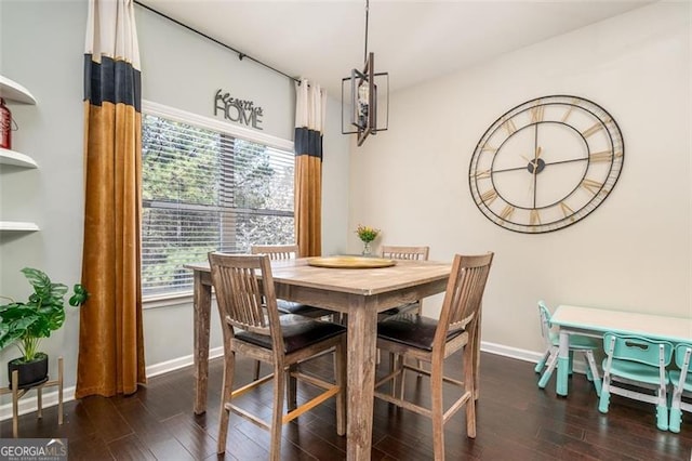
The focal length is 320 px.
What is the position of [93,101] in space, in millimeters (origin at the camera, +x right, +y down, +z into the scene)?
(-1658, -849, 2080)

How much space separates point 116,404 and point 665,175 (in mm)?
4064

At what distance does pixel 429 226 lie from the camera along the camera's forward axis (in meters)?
3.48

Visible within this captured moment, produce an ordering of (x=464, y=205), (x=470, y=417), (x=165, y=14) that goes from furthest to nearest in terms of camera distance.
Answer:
(x=464, y=205) > (x=165, y=14) > (x=470, y=417)

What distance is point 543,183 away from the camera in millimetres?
2764

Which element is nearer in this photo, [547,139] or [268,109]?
[547,139]

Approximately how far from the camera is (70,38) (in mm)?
2049

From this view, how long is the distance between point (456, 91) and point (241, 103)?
7.15 feet

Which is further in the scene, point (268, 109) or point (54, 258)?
point (268, 109)

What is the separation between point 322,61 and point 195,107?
131 centimetres

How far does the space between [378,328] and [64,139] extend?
2.31m

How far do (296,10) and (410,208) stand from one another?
2.19 meters

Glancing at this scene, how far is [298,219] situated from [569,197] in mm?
2510

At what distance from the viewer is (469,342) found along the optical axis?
5.75ft

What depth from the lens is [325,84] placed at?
12.0 ft

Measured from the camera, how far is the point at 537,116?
2.79 meters

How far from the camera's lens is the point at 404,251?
2836 millimetres

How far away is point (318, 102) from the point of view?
361 centimetres

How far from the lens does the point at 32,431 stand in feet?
5.71

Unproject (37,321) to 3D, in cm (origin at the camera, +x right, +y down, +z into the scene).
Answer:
(-163, 48, 168)

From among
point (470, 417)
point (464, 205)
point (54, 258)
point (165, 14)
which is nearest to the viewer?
point (470, 417)

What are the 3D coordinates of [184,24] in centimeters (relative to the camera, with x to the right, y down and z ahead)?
(-132, -169, 259)
